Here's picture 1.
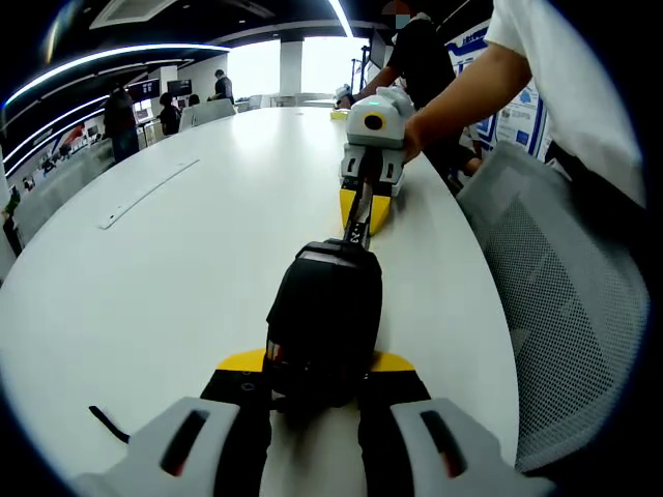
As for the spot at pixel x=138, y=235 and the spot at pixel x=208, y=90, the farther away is the spot at pixel x=208, y=90.
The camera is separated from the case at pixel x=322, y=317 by 7.7 cm.
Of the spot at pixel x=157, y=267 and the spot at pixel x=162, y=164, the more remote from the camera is the spot at pixel x=162, y=164.
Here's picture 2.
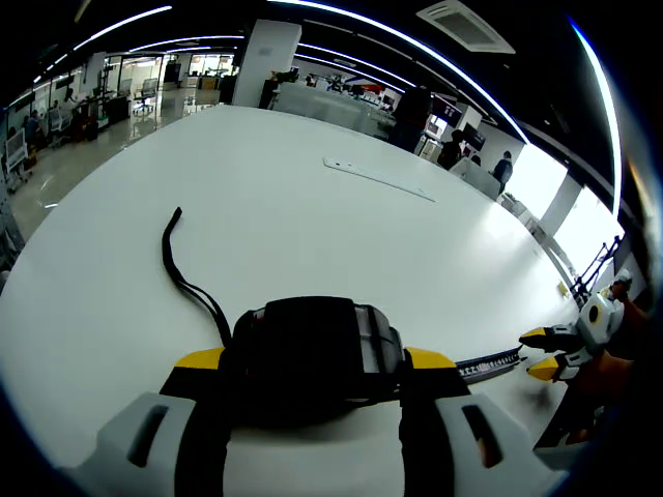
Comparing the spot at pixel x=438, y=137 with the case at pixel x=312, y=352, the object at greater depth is the spot at pixel x=438, y=137.
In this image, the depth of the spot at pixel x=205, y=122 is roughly 48.1 cm.
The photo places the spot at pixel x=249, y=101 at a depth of 365.5 cm.
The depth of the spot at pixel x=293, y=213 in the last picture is 26.6 cm.
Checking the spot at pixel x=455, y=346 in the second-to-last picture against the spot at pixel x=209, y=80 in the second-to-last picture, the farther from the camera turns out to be the spot at pixel x=209, y=80 in the second-to-last picture.
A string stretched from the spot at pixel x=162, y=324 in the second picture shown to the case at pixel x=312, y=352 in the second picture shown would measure 12.8 cm.
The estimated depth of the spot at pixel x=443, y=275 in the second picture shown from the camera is 27.3 cm.
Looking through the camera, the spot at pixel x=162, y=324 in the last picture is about 12.2 cm away.
